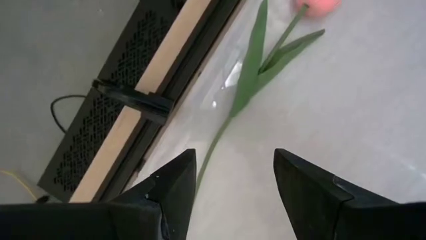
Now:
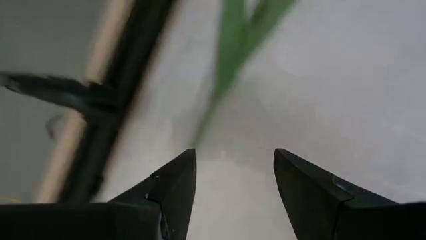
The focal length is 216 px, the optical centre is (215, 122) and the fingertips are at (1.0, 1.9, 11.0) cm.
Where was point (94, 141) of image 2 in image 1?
[146, 133]
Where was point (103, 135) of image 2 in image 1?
[153, 130]
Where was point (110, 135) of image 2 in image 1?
[157, 130]
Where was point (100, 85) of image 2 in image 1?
[156, 94]
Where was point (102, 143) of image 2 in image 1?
[150, 135]
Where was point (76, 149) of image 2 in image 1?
[129, 136]
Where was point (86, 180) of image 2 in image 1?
[135, 160]
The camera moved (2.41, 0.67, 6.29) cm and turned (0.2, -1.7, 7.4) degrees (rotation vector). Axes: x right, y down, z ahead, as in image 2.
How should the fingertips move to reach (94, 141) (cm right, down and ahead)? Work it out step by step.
In image 1: (146, 133)
Lens distortion: small
Corrected for the turn = (146, 133) rotated by (-0.2, 1.7, -7.4) degrees = (155, 142)
Shift in x = 155 − 94 = 61 px
Pixels from centre = 155 − 215 = -60 px
Depth = (focal length × move right − pixels from centre × move ahead) / shift = (216 × 2.41 − (-60) × 6.29) / 61 = (520.56 − (-377.4)) / 61 = 897.96 / 61 = 14.7 cm
Right of the camera = (x − centre x) × depth / focal length = (94 − 215) × 14.7 / 216 = -8.2 cm
Down from the camera = (y − centre y) × depth / focal length = (141 − 122) × 14.7 / 216 = 1.3 cm
Offset = (right, down, depth) − fingertips = (-8.2, 1.3, 14.7) − (1.0, 1.9, 11.0) = (-9.2, -0.6, 3.7) cm
Is that point where the fingertips would close? no
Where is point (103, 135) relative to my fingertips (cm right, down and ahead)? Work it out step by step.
In image 1: (153, 130)
Lens distortion: small
Corrected for the turn = (153, 130) rotated by (-0.2, 1.7, -7.4) degrees = (161, 138)
Shift in x = 161 − 103 = 58 px
Pixels from centre = 161 − 215 = -54 px
Depth = (focal length × move right − pixels from centre × move ahead) / shift = (216 × 2.41 − (-54) × 6.29) / 58 = (520.56 − (-339.66)) / 58 = 860.22 / 58 = 14.8 cm
Right of the camera = (x − centre x) × depth / focal length = (103 − 215) × 14.8 / 216 = -7.7 cm
Down from the camera = (y − centre y) × depth / focal length = (135 − 122) × 14.8 / 216 = 0.9 cm
Offset = (right, down, depth) − fingertips = (-7.7, 0.9, 14.8) − (1.0, 1.9, 11.0) = (-8.7, -1.0, 3.8) cm
Is that point where the fingertips would close? no
